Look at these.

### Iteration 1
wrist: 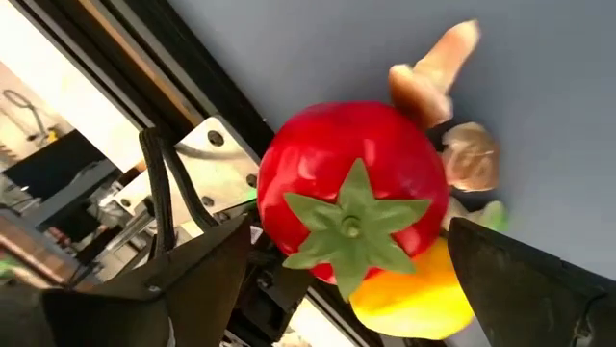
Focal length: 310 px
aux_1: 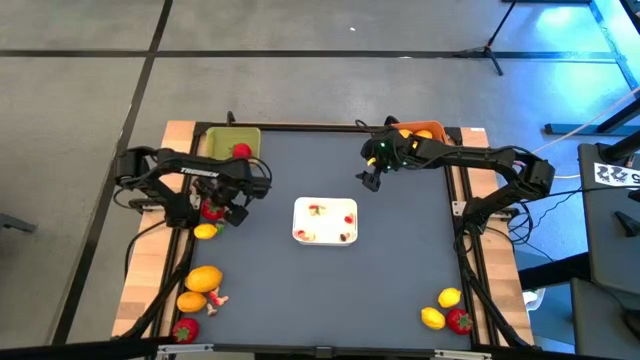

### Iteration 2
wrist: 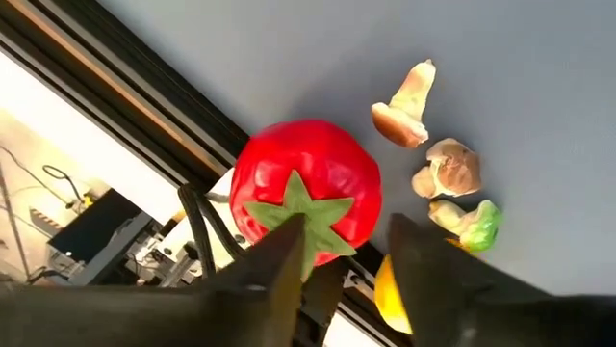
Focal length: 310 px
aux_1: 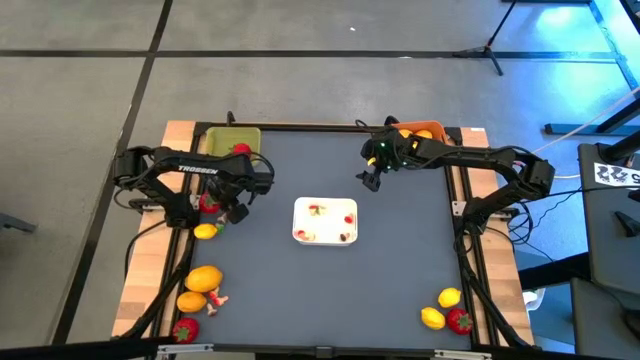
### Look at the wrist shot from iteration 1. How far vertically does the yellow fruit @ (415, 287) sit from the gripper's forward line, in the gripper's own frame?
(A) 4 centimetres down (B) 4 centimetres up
(A)

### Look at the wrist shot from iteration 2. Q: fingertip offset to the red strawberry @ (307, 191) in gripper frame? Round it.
1 centimetre left, 1 centimetre up, 2 centimetres forward

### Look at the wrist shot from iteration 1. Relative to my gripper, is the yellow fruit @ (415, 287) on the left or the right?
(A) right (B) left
(A)

